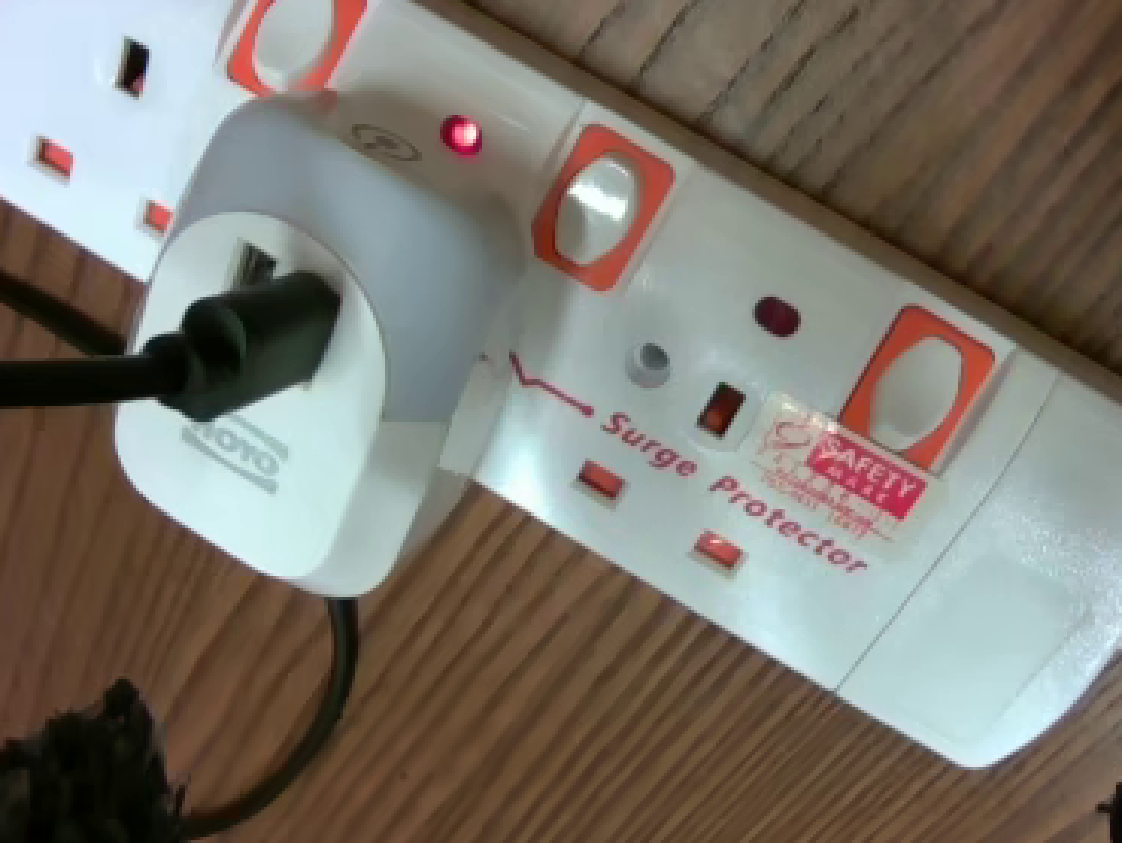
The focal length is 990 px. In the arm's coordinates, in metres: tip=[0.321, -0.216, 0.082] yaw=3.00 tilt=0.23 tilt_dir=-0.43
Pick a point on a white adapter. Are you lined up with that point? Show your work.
White adapter: pixel (307, 483)
Spot straight below the gripper: (760, 475)
Error right in the picture ≈ -0.056 m
Error up in the picture ≈ 0.008 m
Picture right, in the arm's axes = (cos(yaw), sin(yaw)) = (cos(3.00), sin(3.00)) = (-0.990, 0.141)
Picture up, in the arm's axes = (-sin(yaw), cos(yaw)) = (-0.141, -0.990)
Move = error right × picture right + error up × picture up = -0.056 × (-0.990, 0.141) + 0.008 × (-0.141, -0.990) = (0.054, -0.016) m
Target = tip + move = (0.321, -0.216) + (0.054, -0.016) = (0.375, -0.232) m
Length of the move = √(0.054² + (-0.016)²) = 0.056 m
Lined up (within 0.02 m)? 0.056 ≥ 0.02, so no
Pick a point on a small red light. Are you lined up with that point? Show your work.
Small red light: pixel (456, 131)
Spot straight below the gripper: (760, 475)
Error right in the picture ≈ -0.048 m
Error up in the picture ≈ 0.050 m
Picture right, in the arm's axes = (cos(yaw), sin(yaw)) = (cos(3.00), sin(3.00)) = (-0.990, 0.141)
Picture up, in the arm's axes = (-sin(yaw), cos(yaw)) = (-0.141, -0.990)
Move = error right × picture right + error up × picture up = -0.048 × (-0.990, 0.141) + 0.050 × (-0.141, -0.990) = (0.040, -0.056) m
Target = tip + move = (0.321, -0.216) + (0.040, -0.056) = (0.361, -0.272) m
Length of the move = √(0.040² + (-0.056)²) = 0.069 m
Lined up (within 0.02 m)? 0.069 ≥ 0.02, so no
